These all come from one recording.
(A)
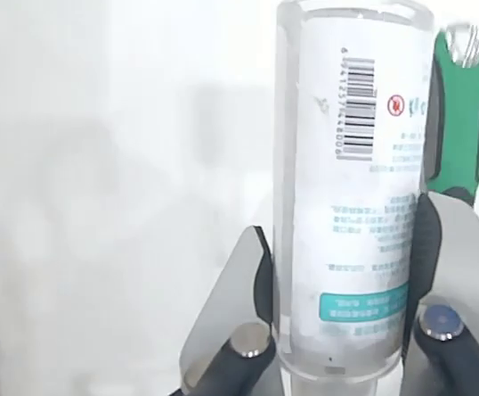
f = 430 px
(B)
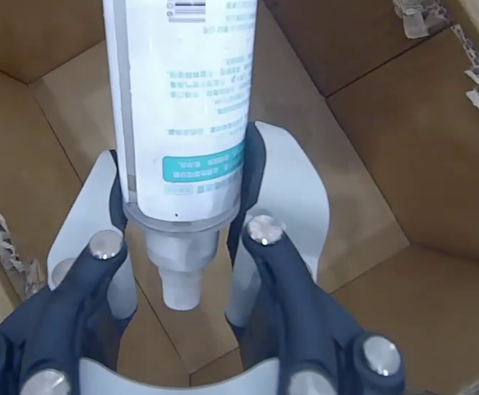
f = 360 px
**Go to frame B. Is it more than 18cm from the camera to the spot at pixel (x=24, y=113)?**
Yes

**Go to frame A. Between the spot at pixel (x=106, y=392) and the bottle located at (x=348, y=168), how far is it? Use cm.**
21.2cm

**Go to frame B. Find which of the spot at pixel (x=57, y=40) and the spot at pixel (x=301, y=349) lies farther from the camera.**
The spot at pixel (x=57, y=40)

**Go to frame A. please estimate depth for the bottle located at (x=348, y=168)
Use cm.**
8.8cm

